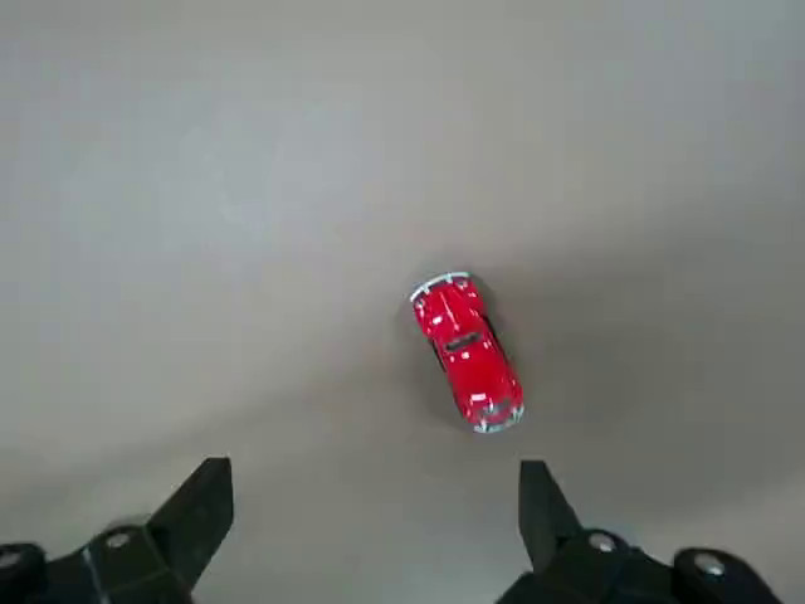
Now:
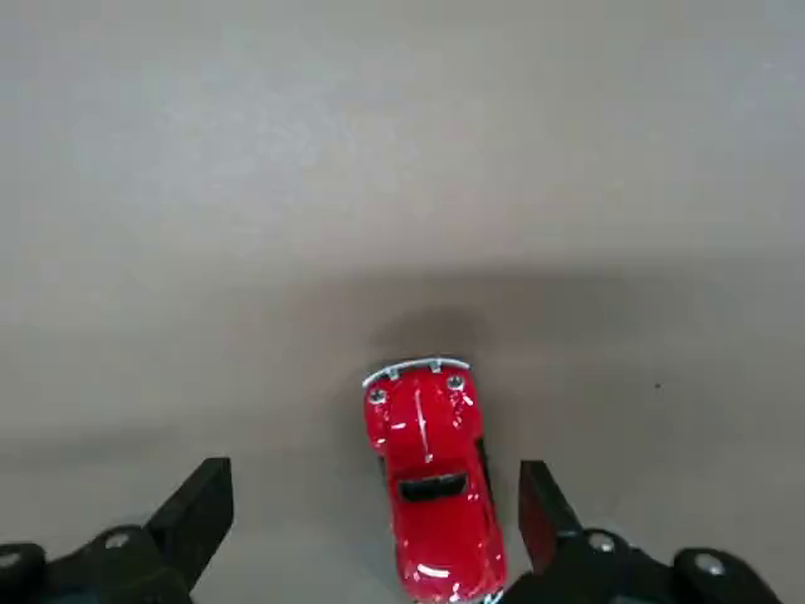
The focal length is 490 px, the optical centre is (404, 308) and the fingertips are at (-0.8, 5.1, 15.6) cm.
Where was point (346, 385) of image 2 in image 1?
[401, 306]
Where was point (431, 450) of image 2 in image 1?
[458, 324]
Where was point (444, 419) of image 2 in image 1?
[461, 305]
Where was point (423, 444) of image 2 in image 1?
[453, 322]
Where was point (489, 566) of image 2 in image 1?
[510, 388]
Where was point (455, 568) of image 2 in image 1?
[489, 390]
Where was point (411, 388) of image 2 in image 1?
[438, 294]
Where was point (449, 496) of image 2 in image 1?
[473, 344]
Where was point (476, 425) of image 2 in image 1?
[481, 307]
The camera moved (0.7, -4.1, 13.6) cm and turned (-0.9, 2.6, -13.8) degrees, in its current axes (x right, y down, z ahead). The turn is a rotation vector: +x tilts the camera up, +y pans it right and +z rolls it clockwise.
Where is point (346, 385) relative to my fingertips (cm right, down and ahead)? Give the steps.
Match in image 1: (401, 306)
Lens distortion: small
Corrected for the turn = (401, 306) rotated by (0.9, -2.6, 13.8) degrees = (380, 295)
Parallax in y = 295 − 385 = -90 px
Pixels from centre = 295 − 308 = -13 px
Depth = (focal length × move down − pixels from centre × move ahead) / parallax = (490 × (-4.1) − (-13) × 13.6) / (-90) = (-2009 − (-176.8)) / (-90) = -1832.2 / (-90) = 20.4 cm
Right of the camera = (x − centre x) × depth / focal length = (346 − 404) × 20.4 / 490 = -2.4 cm
Down from the camera = (y − centre y) × depth / focal length = (385 − 308) × 20.4 / 490 = 3.2 cm
From the fingertips = (right, down, depth) − fingertips = (-2.4, 3.2, 20.4) − (-0.8, 5.1, 15.6) = (-1.6, -1.9, 4.8) cm
Between the fingers? no
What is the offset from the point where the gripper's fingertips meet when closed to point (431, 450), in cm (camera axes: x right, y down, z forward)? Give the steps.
Match in image 1: (458, 324)
Lens distortion: small
Corrected for the turn = (458, 324) rotated by (0.9, -2.6, 13.8) degrees = (431, 326)
Parallax in y = 326 − 450 = -124 px
Pixels from centre = 326 − 308 = 18 px
Depth = (focal length × move down − pixels from centre × move ahead) / parallax = (490 × (-4.1) − 18 × 13.6) / (-124) = (-2009 − 244.8) / (-124) = -2253.8 / (-124) = 18.2 cm
Right of the camera = (x − centre x) × depth / focal length = (431 − 404) × 18.2 / 490 = 1.0 cm
Down from the camera = (y − centre y) × depth / focal length = (450 − 308) × 18.2 / 490 = 5.3 cm
From the fingertips = (right, down, depth) − fingertips = (1.0, 5.3, 18.2) − (-0.8, 5.1, 15.6) = (1.8, 0.2, 2.6) cm
Between the fingers? no
